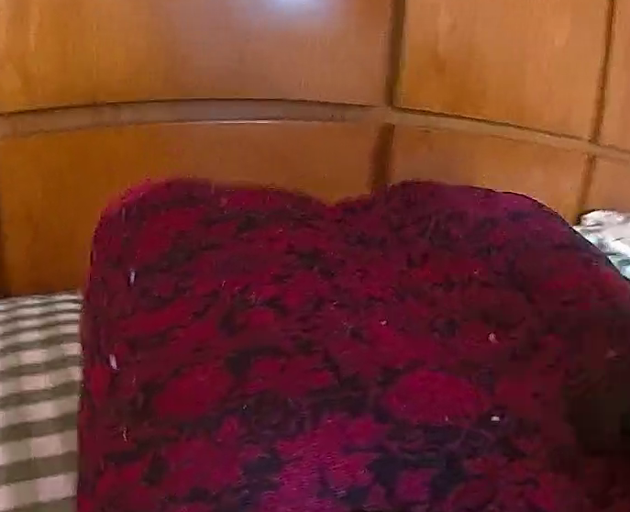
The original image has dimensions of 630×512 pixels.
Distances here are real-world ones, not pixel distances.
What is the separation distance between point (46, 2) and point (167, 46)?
0.329 ft

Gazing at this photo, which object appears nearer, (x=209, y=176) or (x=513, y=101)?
(x=209, y=176)

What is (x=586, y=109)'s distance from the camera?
669 millimetres

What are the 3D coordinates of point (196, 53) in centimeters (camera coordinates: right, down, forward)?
(-8.7, -16.4, 42.8)

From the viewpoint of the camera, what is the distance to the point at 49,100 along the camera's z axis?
384 millimetres

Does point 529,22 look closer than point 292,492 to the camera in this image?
No

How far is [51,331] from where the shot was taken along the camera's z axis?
0.334 metres

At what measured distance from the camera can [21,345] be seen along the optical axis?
31.6cm

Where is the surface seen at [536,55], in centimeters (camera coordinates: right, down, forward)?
(25.9, -23.9, 59.5)

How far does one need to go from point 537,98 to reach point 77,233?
0.522m

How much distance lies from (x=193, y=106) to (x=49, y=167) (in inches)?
4.86

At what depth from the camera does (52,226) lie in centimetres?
41.7

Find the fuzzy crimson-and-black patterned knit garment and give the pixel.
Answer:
(348, 410)

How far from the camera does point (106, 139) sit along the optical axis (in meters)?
0.418

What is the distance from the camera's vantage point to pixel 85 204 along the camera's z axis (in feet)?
1.399

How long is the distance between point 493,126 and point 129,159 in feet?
1.283

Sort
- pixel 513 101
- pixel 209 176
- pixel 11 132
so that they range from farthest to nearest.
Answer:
pixel 513 101, pixel 209 176, pixel 11 132

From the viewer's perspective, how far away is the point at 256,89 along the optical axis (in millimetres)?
464
